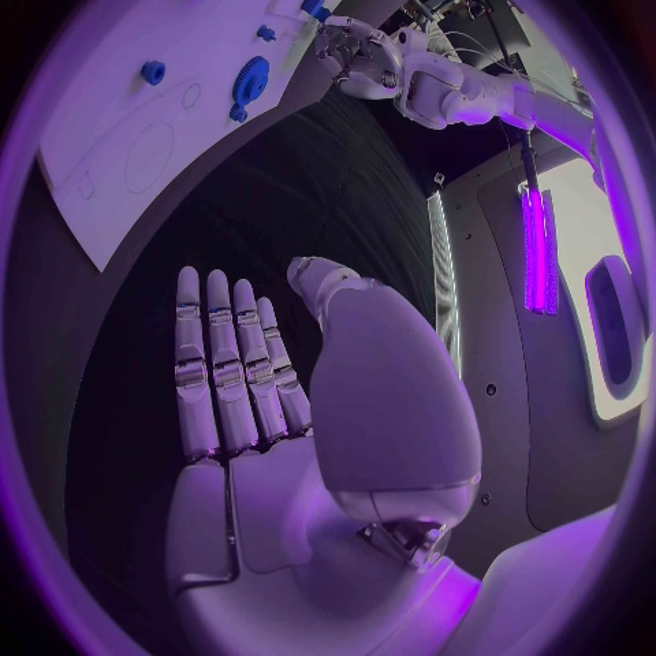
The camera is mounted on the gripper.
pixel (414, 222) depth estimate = 179.6 centimeters
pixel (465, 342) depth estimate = 145.1 centimeters
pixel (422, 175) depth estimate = 225.7 centimeters
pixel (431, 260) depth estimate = 202.3 centimeters
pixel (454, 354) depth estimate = 149.5 centimeters
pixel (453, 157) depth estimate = 187.6 centimeters
